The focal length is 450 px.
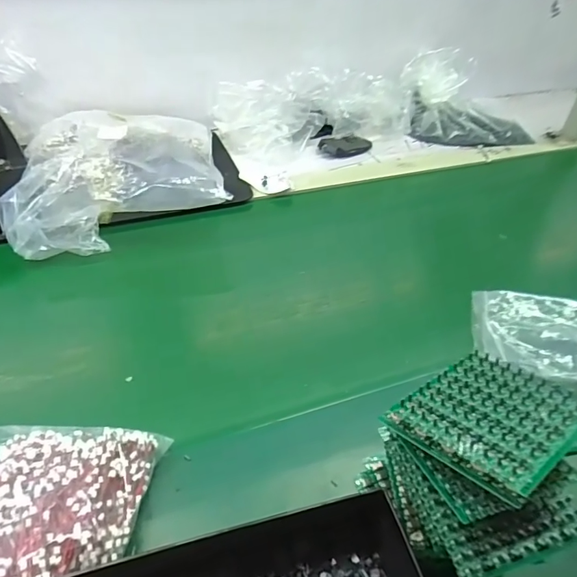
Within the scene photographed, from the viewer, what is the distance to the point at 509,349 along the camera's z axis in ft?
1.483

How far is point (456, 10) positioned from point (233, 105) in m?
0.732

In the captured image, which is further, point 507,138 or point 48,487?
point 507,138

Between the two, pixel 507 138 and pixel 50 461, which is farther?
pixel 507 138

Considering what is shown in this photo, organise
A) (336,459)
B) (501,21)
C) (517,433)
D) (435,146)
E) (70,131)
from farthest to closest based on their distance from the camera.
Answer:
(501,21) → (435,146) → (70,131) → (336,459) → (517,433)

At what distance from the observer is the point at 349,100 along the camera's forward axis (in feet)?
2.865

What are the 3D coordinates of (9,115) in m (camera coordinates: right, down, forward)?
(-0.471, -0.292, 0.761)

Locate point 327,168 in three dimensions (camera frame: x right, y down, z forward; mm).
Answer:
(73, -228, 857)

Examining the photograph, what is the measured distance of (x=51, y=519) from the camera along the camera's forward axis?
1.002 feet

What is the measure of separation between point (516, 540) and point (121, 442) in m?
0.285

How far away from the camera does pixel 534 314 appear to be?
0.534 metres

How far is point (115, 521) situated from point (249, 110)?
70.0 centimetres

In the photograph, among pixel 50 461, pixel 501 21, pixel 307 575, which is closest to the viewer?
pixel 307 575

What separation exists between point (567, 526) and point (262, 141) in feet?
2.448

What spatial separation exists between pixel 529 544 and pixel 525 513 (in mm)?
17

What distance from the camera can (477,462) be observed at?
0.233 m

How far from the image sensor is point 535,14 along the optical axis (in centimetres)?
109.6

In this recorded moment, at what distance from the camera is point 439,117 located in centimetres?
93.8

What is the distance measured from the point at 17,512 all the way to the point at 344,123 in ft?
2.653

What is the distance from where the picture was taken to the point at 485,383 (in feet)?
0.930

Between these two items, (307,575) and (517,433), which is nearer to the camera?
(517,433)

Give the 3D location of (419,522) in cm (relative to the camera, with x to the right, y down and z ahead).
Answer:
(8.3, 14.8, 28.6)

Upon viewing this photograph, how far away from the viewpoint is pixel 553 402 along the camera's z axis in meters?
0.264
